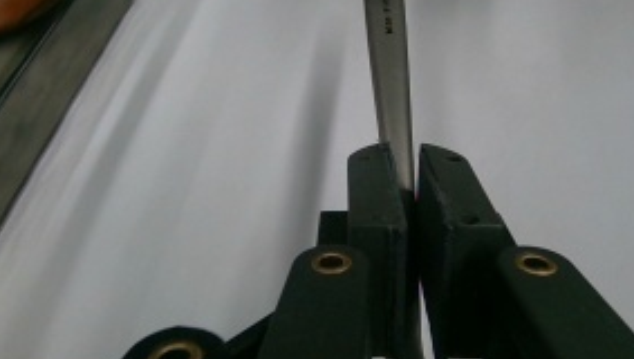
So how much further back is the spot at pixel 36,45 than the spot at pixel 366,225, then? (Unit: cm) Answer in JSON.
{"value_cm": 10.3}
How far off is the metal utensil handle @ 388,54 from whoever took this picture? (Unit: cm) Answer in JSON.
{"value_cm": 11.0}
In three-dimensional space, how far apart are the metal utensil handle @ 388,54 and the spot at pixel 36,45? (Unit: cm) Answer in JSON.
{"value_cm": 13.5}
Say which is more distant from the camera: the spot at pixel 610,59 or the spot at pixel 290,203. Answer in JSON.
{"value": "spot at pixel 610,59"}
